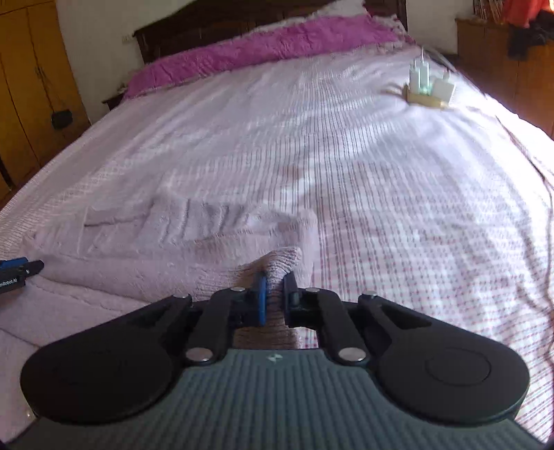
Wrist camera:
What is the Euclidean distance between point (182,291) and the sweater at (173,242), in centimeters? Estimated: 6.6 centimeters.
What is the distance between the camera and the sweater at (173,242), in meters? Around 0.240 meters.
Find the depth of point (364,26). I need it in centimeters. Looks like 119.9 centimeters.
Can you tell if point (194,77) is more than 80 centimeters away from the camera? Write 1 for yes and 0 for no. 1
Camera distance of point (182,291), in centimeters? Close to 19.0 centimeters.
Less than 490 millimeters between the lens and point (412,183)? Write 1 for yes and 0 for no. 1
